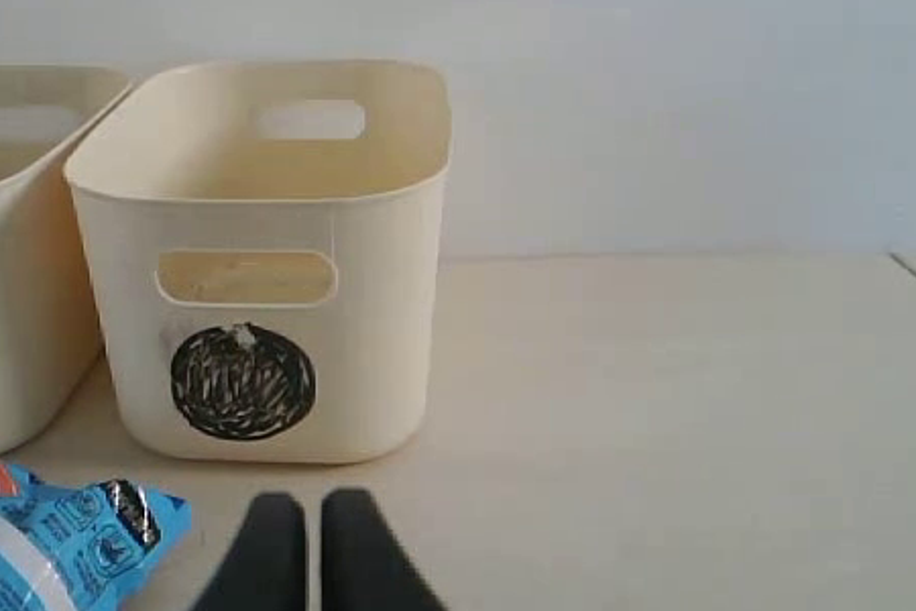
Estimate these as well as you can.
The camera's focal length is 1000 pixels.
For my lab report, what is the width of the circle bin seen at (210, 314)?
1: 90.7 cm
2: 28.1 cm
3: 50.5 cm
4: 15.7 cm
4
